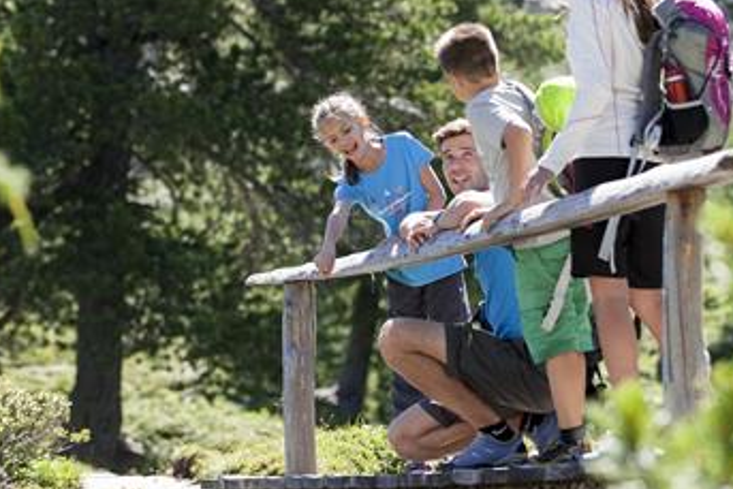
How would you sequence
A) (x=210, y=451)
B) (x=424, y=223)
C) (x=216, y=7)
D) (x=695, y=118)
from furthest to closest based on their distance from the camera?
(x=216, y=7) > (x=210, y=451) > (x=424, y=223) > (x=695, y=118)

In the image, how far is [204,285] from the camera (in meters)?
20.5

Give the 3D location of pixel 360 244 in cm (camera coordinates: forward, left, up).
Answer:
(1999, 7, 0)

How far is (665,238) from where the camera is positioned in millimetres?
6512

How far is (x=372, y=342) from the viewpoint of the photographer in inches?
1021

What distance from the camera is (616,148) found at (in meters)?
7.33

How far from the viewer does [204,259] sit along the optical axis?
2031cm

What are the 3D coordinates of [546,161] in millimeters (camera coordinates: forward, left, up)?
(7300, -672, 313)

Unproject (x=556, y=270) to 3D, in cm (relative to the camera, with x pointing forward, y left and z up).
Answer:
(786, -77, -10)

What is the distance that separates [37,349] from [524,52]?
8901 millimetres

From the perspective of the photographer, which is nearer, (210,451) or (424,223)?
(424,223)

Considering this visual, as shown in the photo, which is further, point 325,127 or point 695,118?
point 325,127

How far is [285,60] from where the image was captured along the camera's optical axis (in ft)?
67.1

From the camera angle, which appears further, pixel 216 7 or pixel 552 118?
pixel 216 7

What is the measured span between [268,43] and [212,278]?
262 cm

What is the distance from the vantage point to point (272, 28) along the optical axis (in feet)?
67.3

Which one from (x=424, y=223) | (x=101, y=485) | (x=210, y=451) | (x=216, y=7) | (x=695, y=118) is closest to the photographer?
(x=695, y=118)

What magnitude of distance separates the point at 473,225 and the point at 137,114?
1239 centimetres

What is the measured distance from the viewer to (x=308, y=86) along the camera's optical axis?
65.8ft

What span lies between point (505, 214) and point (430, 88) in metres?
13.1

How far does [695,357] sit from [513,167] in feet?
4.70

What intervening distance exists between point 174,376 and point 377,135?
21.0m

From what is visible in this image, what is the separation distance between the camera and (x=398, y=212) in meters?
9.00
